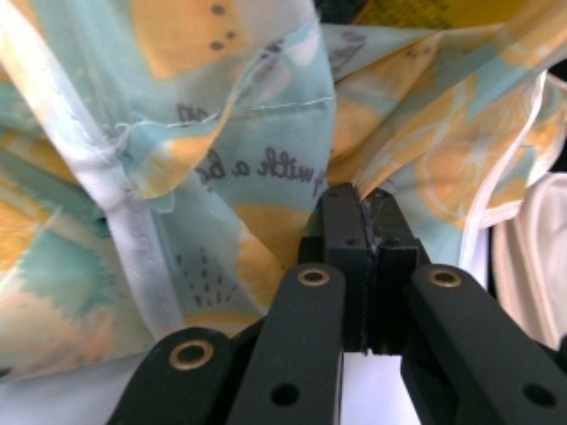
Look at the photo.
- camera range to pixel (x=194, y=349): 2.5in.
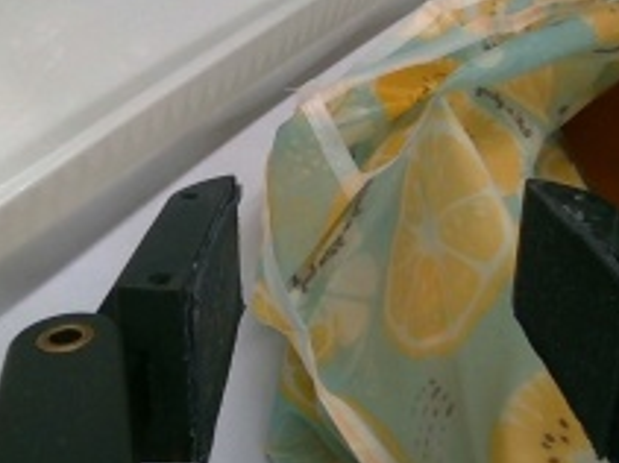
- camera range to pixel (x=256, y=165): 8.6in.
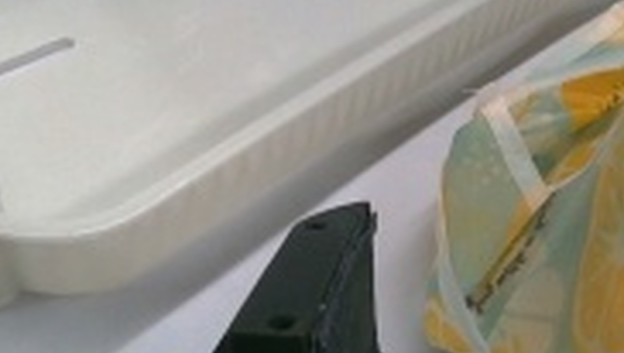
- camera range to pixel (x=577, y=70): 8.6in.
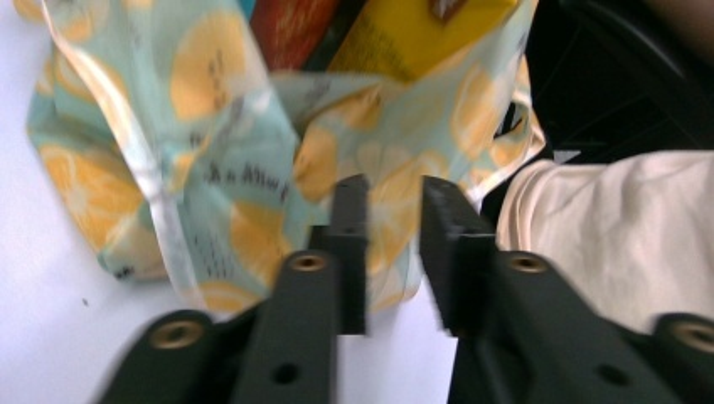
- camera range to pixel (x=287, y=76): 4.7in.
